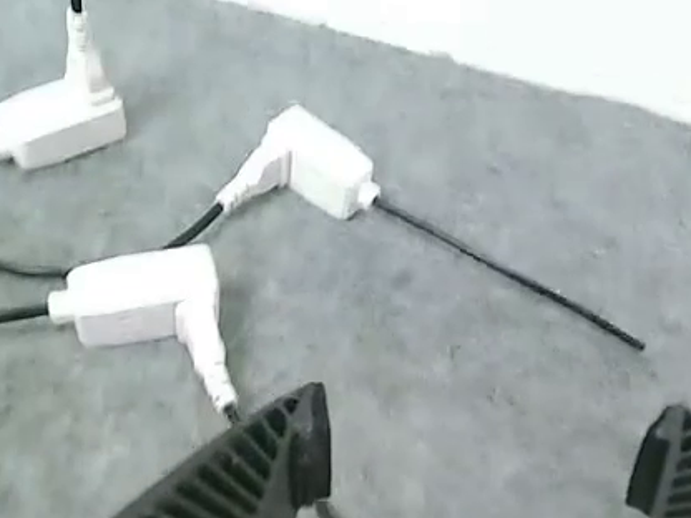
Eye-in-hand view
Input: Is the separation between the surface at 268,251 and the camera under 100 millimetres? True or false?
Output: False.
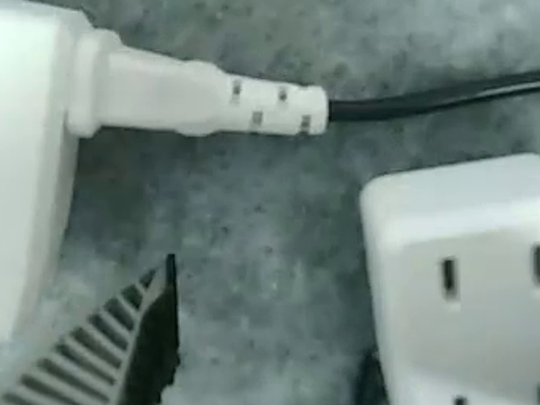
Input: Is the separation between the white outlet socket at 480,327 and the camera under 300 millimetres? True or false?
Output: True.
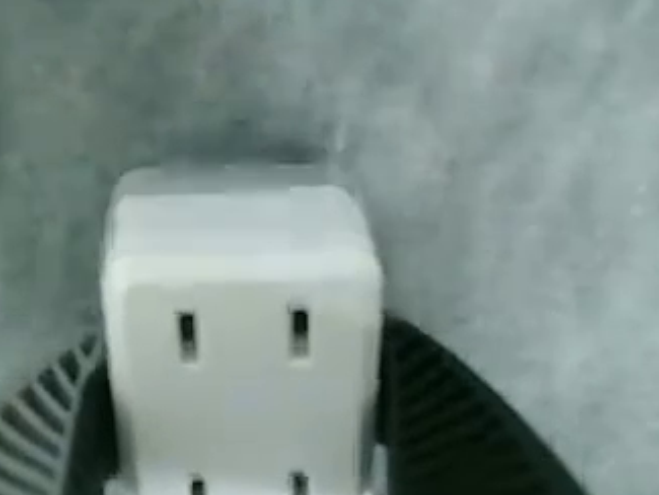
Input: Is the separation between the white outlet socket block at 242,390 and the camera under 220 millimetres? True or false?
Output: True.
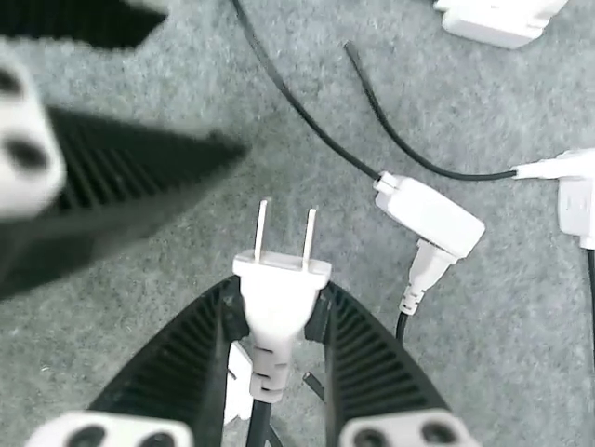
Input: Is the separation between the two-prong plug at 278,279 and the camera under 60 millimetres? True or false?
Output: False.
